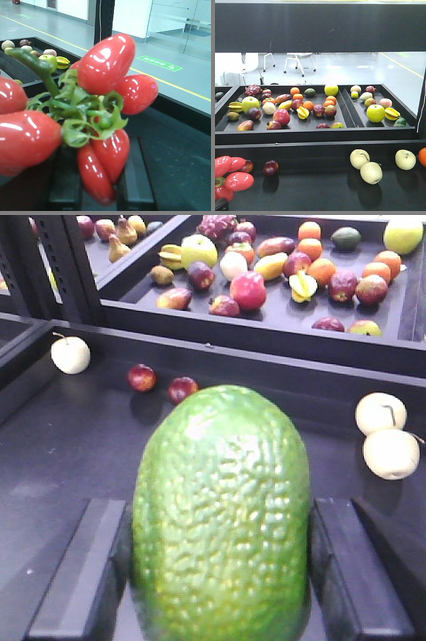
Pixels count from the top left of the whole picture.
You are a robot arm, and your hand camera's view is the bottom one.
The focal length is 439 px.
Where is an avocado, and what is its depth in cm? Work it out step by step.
Location: (220, 498)
Endpoints: (132, 513), (309, 513)
Apparent span = 309 − 132 = 177 px
Physical span ≈ 4.9 cm
Depth = focal length × physical span / apparent span = 439 × 4.9 / 177 = 12.2 cm
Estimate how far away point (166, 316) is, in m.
1.008
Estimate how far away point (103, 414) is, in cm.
86.7
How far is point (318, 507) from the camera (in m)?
0.117
